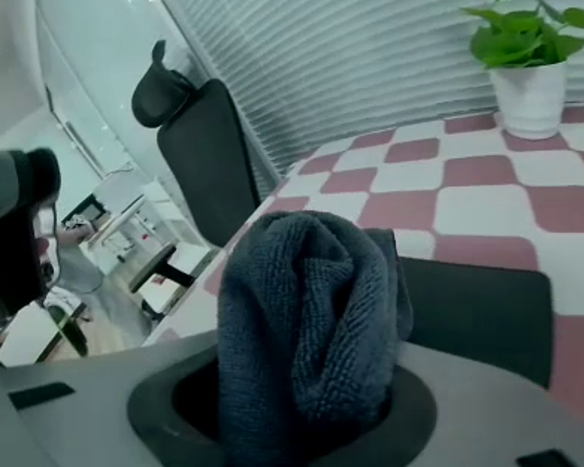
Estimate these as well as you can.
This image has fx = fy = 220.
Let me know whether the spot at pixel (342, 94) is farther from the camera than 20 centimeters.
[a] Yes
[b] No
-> [a] Yes
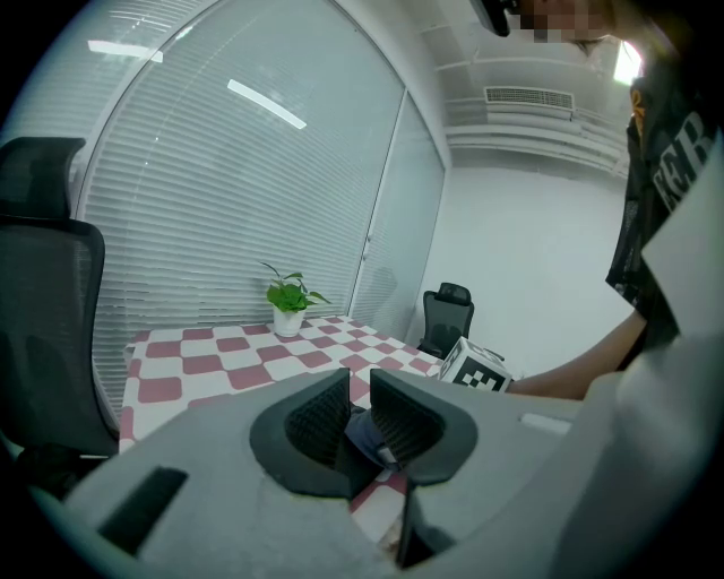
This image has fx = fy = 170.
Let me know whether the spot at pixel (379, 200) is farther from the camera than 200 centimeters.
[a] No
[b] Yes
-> [a] No
